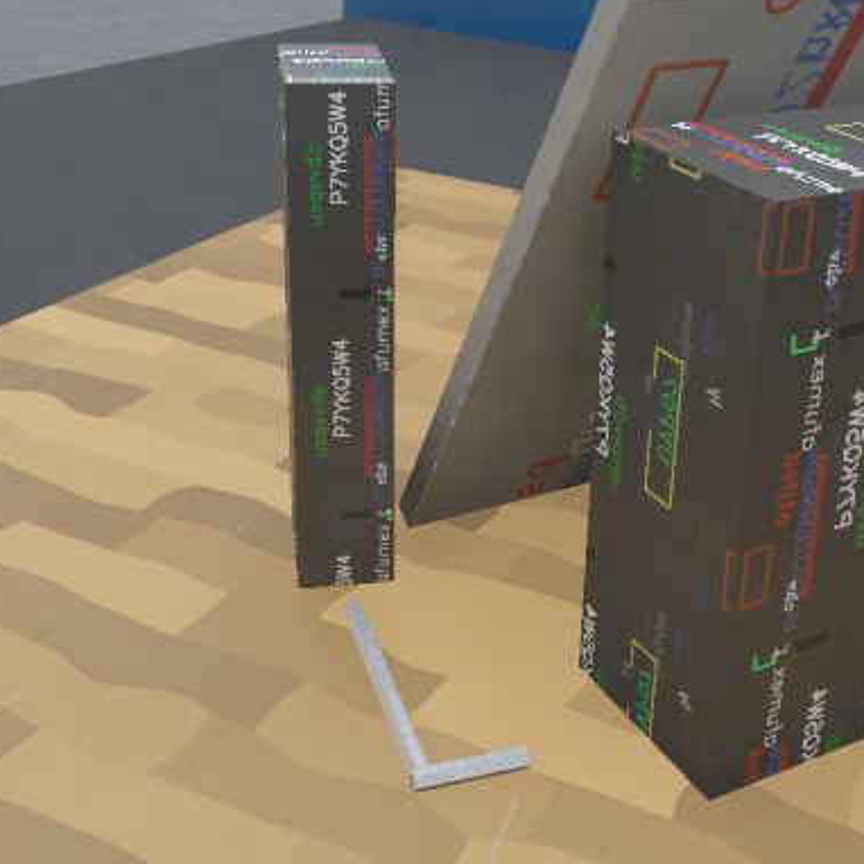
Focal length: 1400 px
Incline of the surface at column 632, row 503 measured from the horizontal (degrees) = 90
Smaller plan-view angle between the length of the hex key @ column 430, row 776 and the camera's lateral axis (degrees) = 74
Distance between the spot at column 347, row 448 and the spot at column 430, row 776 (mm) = 82
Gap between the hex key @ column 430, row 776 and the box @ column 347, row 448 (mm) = 12
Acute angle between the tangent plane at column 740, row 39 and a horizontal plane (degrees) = 60
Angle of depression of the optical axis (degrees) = 27
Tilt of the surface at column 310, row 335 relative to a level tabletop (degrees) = 90
